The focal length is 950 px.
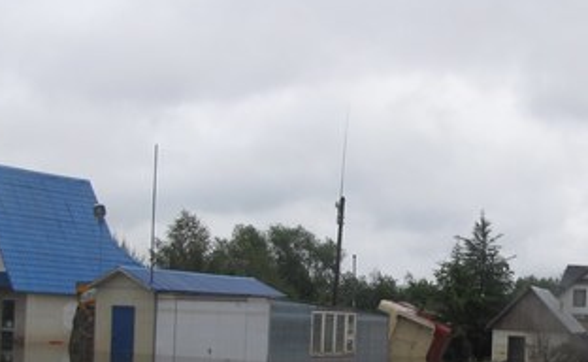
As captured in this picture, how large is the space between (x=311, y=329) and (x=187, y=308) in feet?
15.9

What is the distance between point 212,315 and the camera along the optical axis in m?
32.2

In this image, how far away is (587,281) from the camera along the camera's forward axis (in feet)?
243

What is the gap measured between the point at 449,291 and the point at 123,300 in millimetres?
21915

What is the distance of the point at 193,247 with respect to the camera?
213ft

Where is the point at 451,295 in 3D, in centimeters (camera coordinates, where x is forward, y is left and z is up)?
(5027, -844, -613)

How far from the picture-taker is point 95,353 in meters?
34.0

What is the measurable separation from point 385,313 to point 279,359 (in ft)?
47.5

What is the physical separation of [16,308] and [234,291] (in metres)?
9.50

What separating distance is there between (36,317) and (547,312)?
23438 mm

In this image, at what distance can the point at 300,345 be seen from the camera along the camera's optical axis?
33.4 metres

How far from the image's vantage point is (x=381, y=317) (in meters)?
41.5

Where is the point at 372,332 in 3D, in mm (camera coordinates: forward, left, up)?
(40355, -3340, -6512)

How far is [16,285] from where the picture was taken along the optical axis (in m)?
38.8

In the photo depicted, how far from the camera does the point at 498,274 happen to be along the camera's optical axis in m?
52.9

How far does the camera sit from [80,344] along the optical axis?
36.2 metres

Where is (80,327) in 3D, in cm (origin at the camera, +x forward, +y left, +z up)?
(3645, 795, -550)
